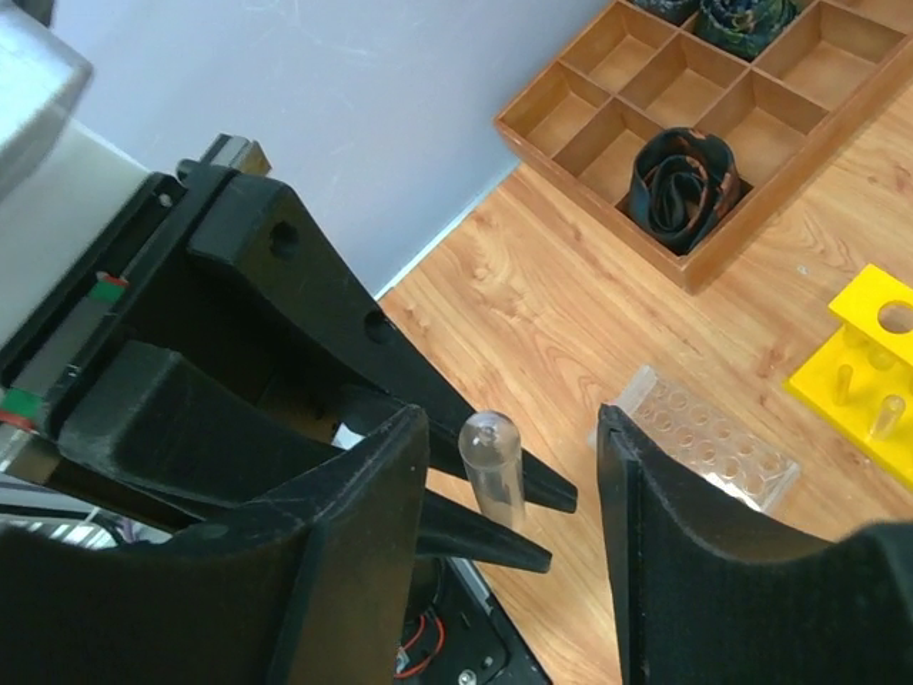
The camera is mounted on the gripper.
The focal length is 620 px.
In camera coordinates, the wooden tray has a depth of 22.2 inches.
The width across the dark strap at (686, 184) works out to 3.5 inches.
From the viewpoint of this photo, the dark strap at (686, 184) is 19.6 inches away.
